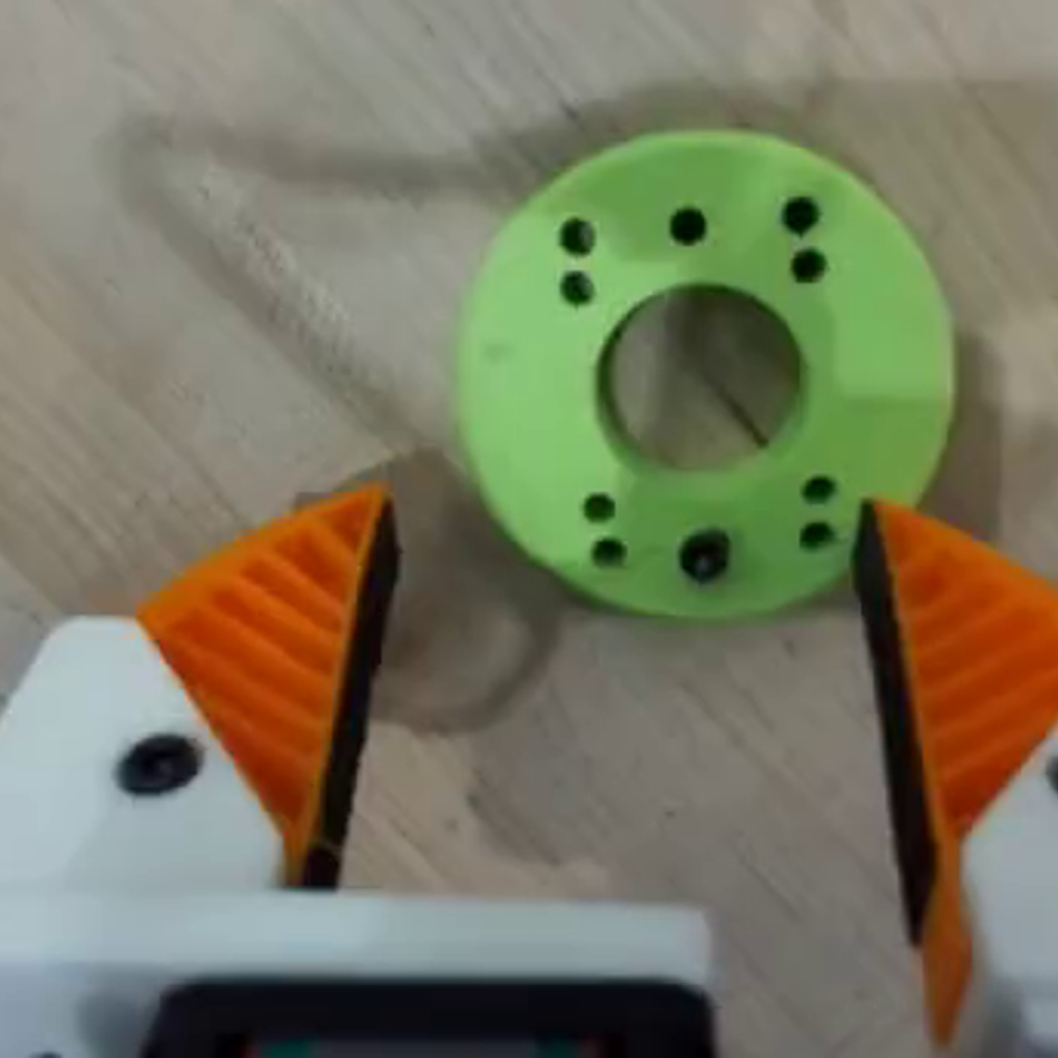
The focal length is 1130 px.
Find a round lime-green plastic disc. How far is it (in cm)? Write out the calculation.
Location: (616, 518)
Edge pixels: (459, 375), (951, 375)
Span in pixels = 951 - 459 = 492 px
True span ≈ 9.1 cm
Distance from the camera = focal length × true span / span in pixels = 1130 × 9.1 / 492 = 20.9 cm
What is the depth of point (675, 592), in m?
0.21
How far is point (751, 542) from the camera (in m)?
0.21
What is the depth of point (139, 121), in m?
0.21
